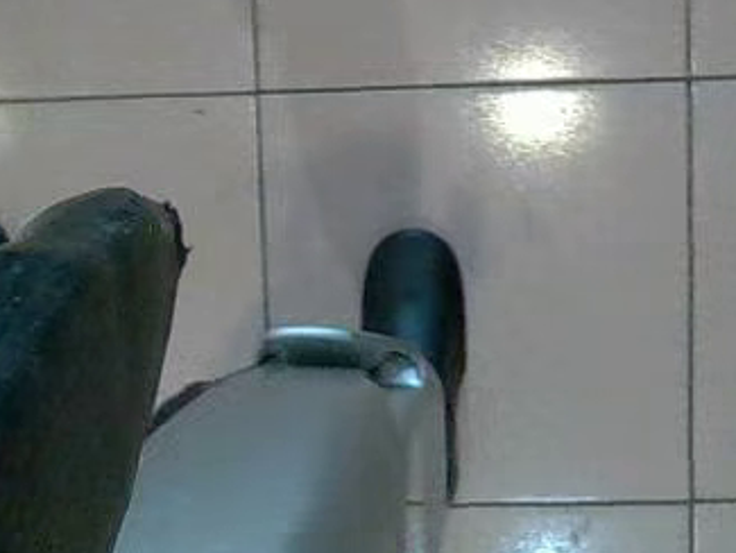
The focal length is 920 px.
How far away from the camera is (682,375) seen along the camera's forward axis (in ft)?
2.06

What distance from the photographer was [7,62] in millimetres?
649

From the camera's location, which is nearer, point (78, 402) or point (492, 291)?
point (78, 402)

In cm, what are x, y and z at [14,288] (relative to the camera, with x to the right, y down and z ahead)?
(-2.7, 0.1, 7.3)

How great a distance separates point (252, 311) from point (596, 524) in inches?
11.30

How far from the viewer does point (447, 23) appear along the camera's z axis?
61.4cm

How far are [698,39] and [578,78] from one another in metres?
0.08

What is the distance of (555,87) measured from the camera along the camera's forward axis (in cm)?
61.5

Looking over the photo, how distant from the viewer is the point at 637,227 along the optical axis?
622mm

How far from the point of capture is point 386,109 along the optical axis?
630 mm

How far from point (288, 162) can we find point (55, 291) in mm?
575

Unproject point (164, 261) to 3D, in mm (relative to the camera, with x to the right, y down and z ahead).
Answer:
(-21, -2, 99)

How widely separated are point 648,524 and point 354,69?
381mm

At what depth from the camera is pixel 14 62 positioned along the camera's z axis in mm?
649

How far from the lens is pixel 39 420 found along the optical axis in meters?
0.07

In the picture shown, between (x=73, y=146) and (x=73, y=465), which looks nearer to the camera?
(x=73, y=465)

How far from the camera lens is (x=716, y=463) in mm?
634

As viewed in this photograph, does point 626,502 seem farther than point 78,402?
Yes

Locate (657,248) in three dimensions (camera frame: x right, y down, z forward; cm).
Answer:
(20.0, -2.0, 62.2)

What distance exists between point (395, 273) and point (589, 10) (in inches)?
8.78

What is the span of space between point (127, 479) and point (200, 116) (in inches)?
22.57
